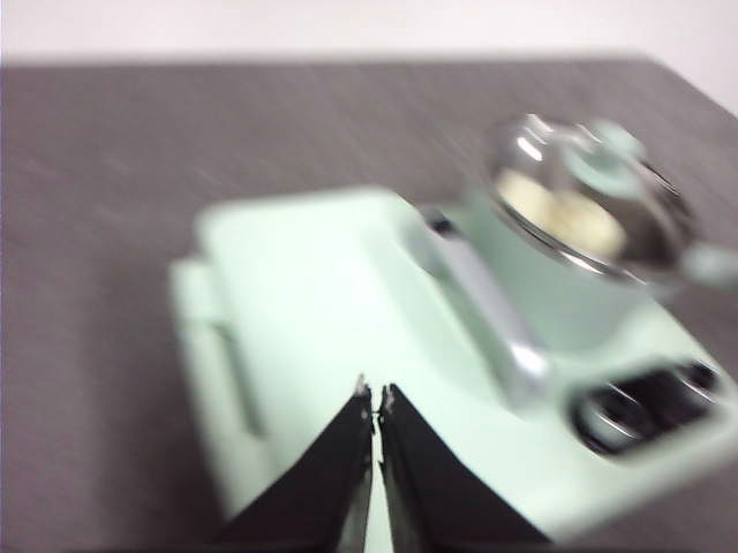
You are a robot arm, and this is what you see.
real distance the surface at x=166, y=371 to the bun at x=577, y=230:
0.31 m
the bun at x=577, y=230 depth estimate:
0.39 m
sensor-to-surface at x=63, y=346 distance:
0.37 m
the surface at x=104, y=500 depth:
0.31 m
the surface at x=57, y=32 camera depth:
0.58 m
depth gap the surface at x=142, y=60 vs the surface at x=391, y=456:
0.53 m
the surface at x=166, y=371 depth estimate:
0.37 m
